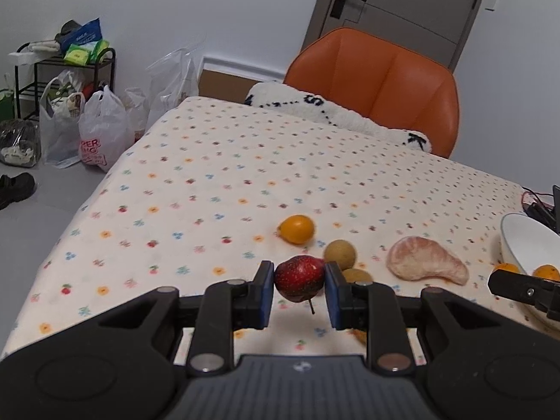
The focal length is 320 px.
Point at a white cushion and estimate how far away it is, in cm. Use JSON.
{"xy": [335, 117], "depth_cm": 75.2}
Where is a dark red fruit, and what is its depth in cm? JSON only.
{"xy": [300, 280], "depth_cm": 13.9}
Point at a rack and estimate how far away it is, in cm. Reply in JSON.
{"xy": [68, 61], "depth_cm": 117.6}
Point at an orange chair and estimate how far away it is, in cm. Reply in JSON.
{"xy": [374, 86], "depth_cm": 82.6}
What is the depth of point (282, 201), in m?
0.30
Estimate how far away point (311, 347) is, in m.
0.18
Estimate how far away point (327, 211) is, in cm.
30.7
